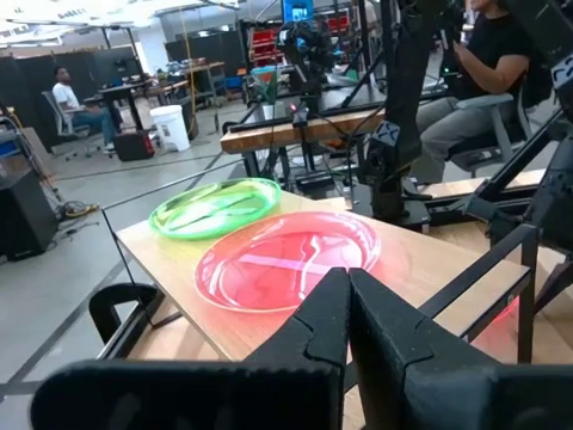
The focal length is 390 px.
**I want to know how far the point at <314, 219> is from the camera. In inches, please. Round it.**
The estimated depth of the point at <314, 219> from the camera is 15 in.

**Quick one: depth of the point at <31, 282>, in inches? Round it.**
Measured from the camera, the point at <31, 282> is 105 in away.

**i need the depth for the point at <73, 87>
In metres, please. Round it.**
The point at <73, 87> has a depth from the camera of 4.89 m.

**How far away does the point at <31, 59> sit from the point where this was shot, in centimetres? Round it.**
The camera sees the point at <31, 59> at a depth of 466 cm.

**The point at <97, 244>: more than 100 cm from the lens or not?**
yes

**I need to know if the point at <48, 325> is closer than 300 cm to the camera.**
yes

